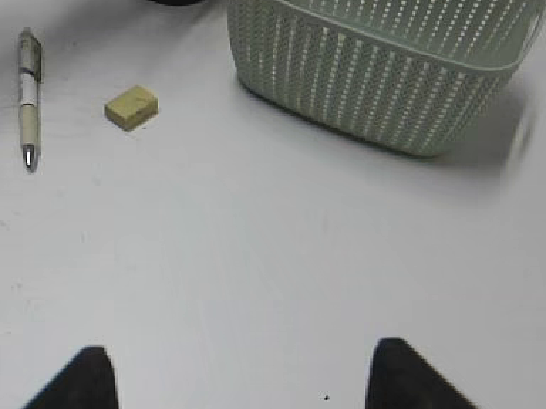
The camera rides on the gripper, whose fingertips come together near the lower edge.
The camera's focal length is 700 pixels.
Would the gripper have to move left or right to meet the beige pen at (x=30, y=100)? Left.
